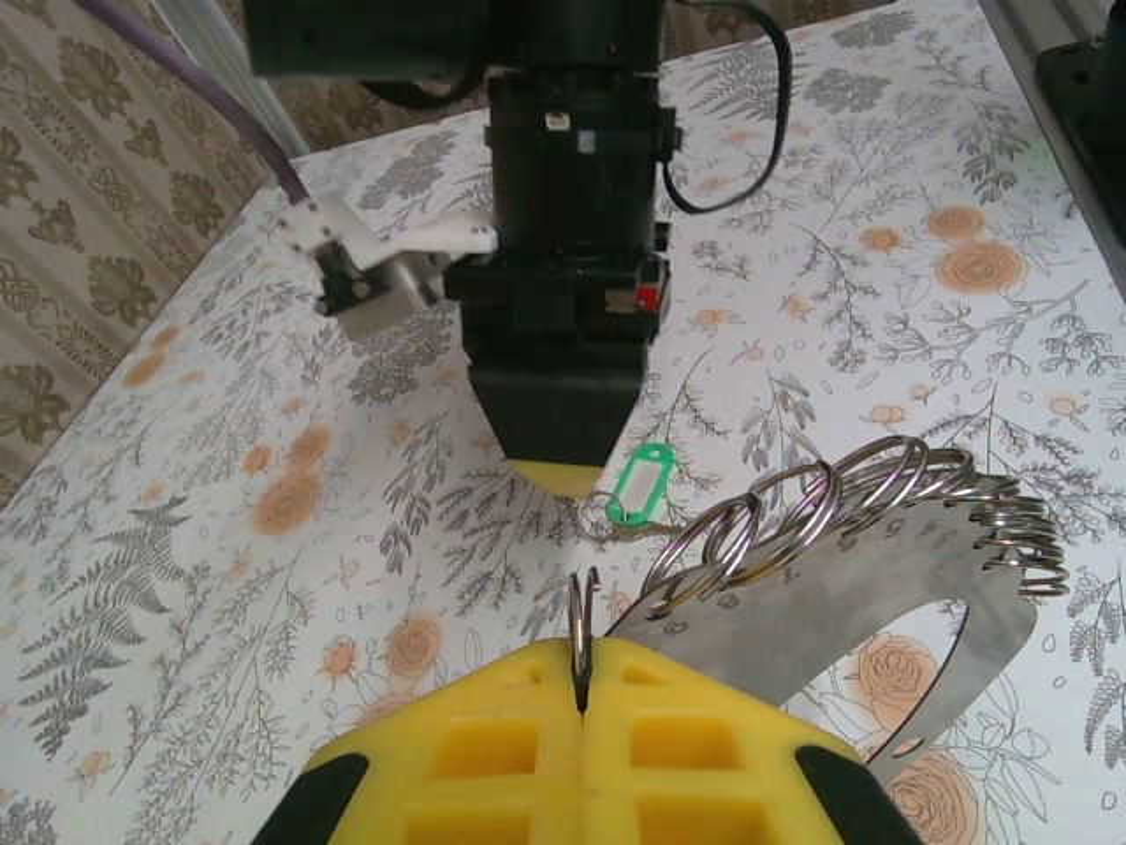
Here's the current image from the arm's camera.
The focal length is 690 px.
Measure the width of the green key from the image. The green key: about 0.025 m.
